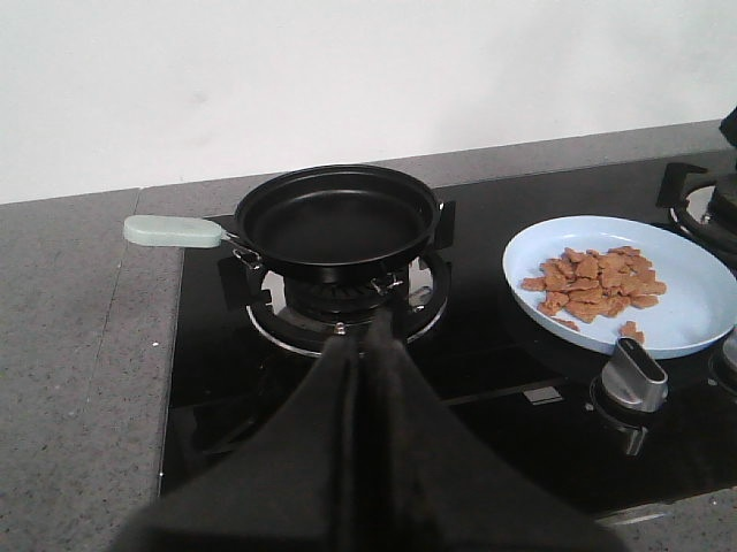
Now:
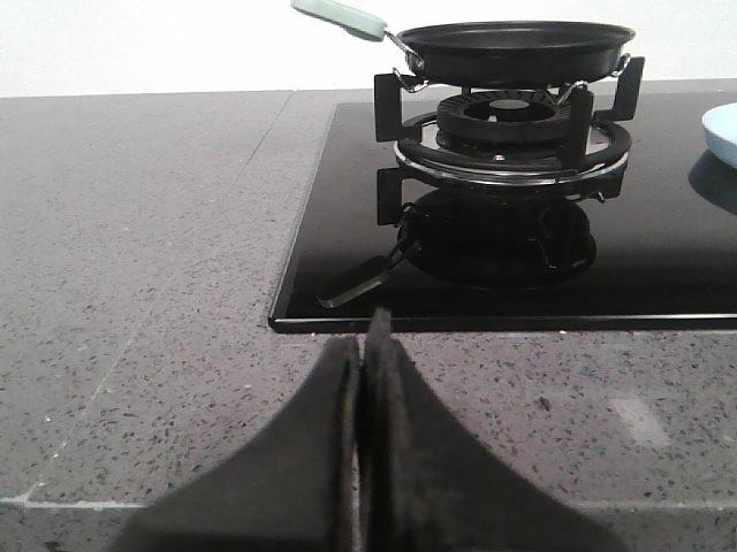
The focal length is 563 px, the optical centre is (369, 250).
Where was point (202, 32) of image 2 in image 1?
[27, 147]
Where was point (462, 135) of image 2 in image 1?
[307, 303]
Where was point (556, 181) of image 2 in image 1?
hidden
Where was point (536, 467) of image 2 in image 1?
out of view
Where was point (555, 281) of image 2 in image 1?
hidden
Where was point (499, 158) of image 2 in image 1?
[340, 328]
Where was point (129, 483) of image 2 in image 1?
out of view
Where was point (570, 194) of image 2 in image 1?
hidden
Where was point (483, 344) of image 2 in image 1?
out of view
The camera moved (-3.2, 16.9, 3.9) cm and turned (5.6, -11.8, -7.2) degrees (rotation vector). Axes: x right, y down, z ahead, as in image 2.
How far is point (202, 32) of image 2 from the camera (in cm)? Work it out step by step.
Same point in image 1: (27, 147)
Lens distortion: small
Without the rotation = (27, 147) rotated by (-5.6, 11.8, 7.2) degrees = (184, 179)
Disparity in y = 179 - 32 = 147 px
Pixels from centre = 179 - 250 = -71 px
Depth = (focal length * move down - pixels from centre * move ahead) / disparity = (563 * 16.9 - (-71) * 3.9) / 147 = (9514.7 - (-276.9)) / 147 = 9791.6 / 147 = 66.6 cm
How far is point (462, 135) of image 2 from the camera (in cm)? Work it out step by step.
Same point in image 1: (307, 303)
Lens distortion: small
Without the rotation = (307, 303) rotated by (-5.6, 11.8, 7.2) degrees = (413, 358)
Disparity in y = 358 - 135 = 223 px
Pixels from centre = 358 - 250 = 108 px
Depth = (focal length * move down - pixels from centre * move ahead) / disparity = (563 * 16.9 - 108 * 3.9) / 223 = (9514.7 - 421.2) / 223 = 9093.5 / 223 = 40.8 cm
